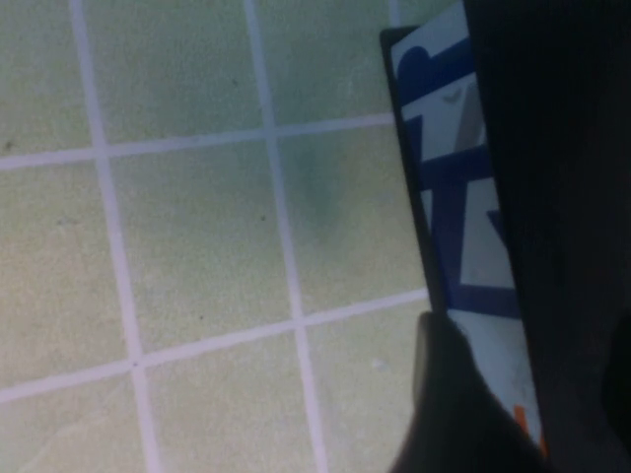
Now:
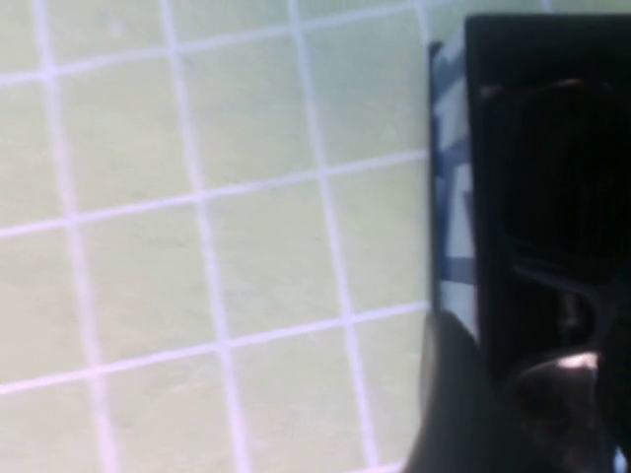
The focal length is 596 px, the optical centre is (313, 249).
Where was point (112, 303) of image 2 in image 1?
out of view
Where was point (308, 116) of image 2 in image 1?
[253, 63]
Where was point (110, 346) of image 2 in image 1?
out of view
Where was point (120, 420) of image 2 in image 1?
out of view
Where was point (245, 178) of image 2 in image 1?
[171, 137]
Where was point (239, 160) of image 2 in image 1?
[162, 111]
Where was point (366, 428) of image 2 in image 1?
[319, 456]
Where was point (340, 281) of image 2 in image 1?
[292, 274]
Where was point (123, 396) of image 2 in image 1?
out of view
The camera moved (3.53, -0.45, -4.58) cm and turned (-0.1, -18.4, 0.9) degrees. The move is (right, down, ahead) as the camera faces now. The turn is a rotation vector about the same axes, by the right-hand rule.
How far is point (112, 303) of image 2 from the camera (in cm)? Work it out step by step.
Match in image 1: out of view, so can't triangulate
Estimated depth ~ 19.5 cm
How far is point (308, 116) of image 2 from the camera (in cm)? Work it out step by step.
Match in image 1: (253, 63)
Lens distortion: small
Without the rotation = (253, 63) rotated by (0.1, 18.4, -0.9) degrees = (444, 58)
Disparity in x = 444 - 308 = 136 px
Pixels from centre = 444 - 313 = 131 px
Depth = (focal length * move right - pixels from centre * move ahead) / disparity = (596 * 3.53 - 131 * (-4.58)) / 136 = (2103.88 - (-599.98)) / 136 = 2703.86 / 136 = 19.9 cm
